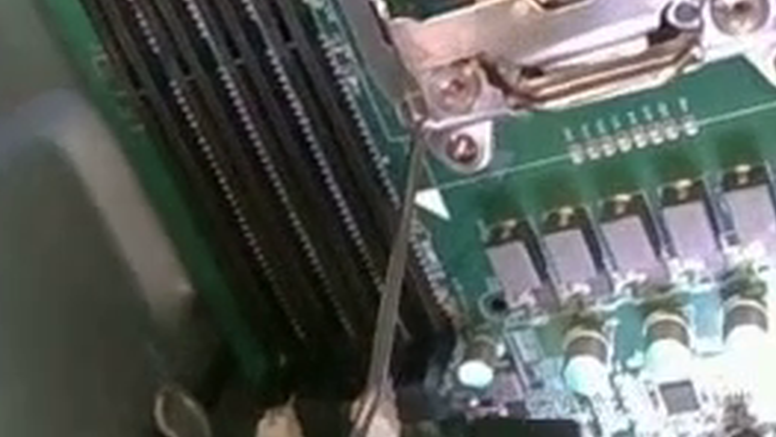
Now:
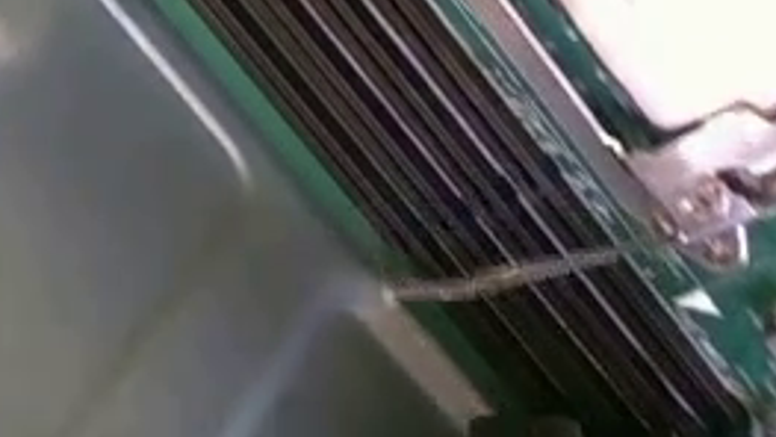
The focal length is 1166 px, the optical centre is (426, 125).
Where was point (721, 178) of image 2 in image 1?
[481, 64]
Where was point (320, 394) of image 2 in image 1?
[2, 214]
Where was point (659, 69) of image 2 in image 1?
out of view
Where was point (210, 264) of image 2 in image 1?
out of view
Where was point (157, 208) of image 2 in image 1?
out of view
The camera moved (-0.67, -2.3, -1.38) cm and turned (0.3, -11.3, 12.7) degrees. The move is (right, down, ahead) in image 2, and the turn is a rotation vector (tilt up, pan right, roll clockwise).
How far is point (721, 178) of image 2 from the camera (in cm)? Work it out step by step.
In image 1: (481, 64)
Lens distortion: small
With the camera's turn undone = (481, 64) rotated by (-0.3, 11.3, -12.7) degrees = (700, 32)
Parallax in y = 32 - 178 = -146 px
Pixels from centre = 32 - 125 = -93 px
Depth = (focal length × move down - pixels from centre × move ahead) / parallax = (1166 × (-2.3) - (-93) × (-1.38)) / (-146) = (-2681.8 - 128.34) / (-146) = -2810.14 / (-146) = 19.2 cm
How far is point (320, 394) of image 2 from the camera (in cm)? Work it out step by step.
In image 1: (2, 214)
Lens distortion: small
With the camera's turn undone = (2, 214) rotated by (-0.3, 11.3, -12.7) degrees = (275, 278)
Parallax in y = 278 - 394 = -116 px
Pixels from centre = 278 - 125 = 153 px
Depth = (focal length × move down - pixels from centre × move ahead) / parallax = (1166 × (-2.3) - 153 × (-1.38)) / (-116) = (-2681.8 - (-211.14)) / (-116) = -2470.66 / (-116) = 21.3 cm
